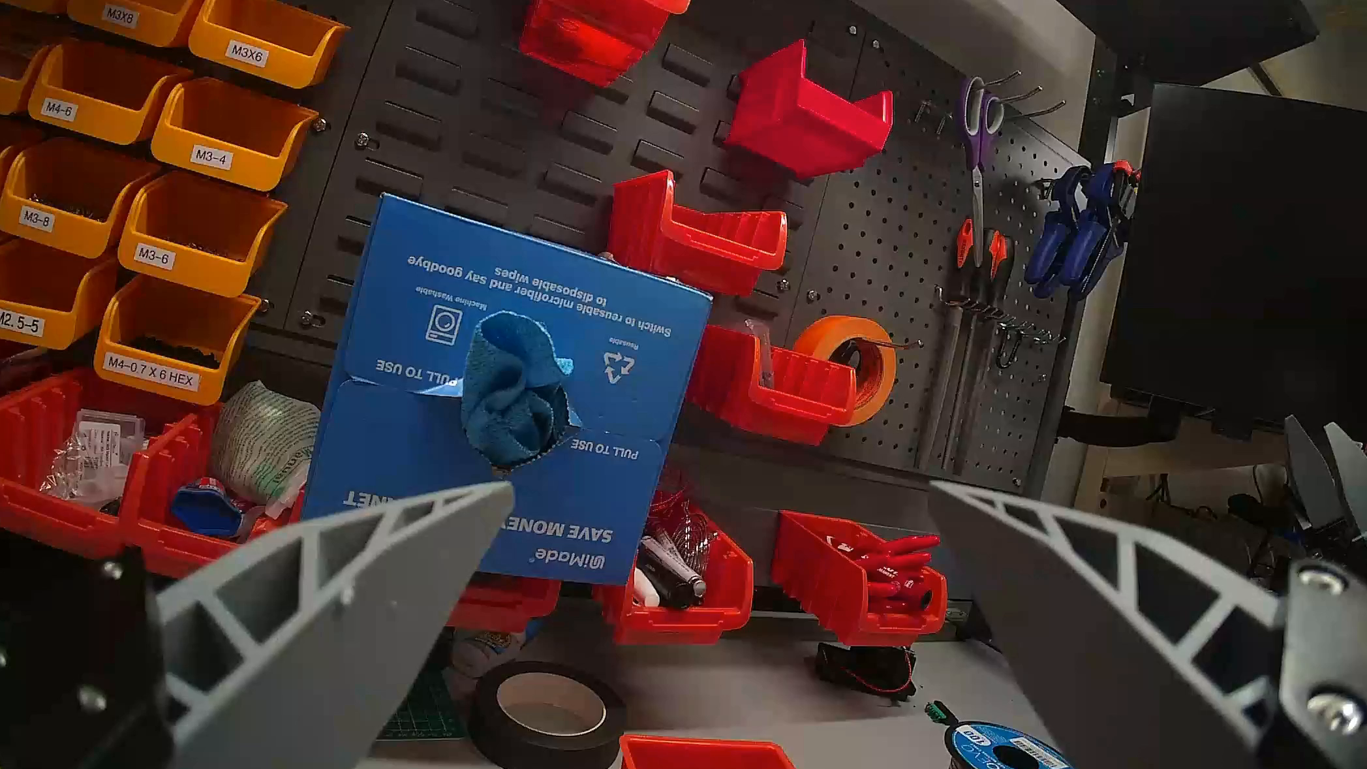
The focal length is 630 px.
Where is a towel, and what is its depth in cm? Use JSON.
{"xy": [512, 395], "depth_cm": 30.3}
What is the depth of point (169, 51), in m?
0.418
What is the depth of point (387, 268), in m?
0.294
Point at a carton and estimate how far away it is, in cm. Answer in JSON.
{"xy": [536, 267], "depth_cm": 32.4}
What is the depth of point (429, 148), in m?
0.518
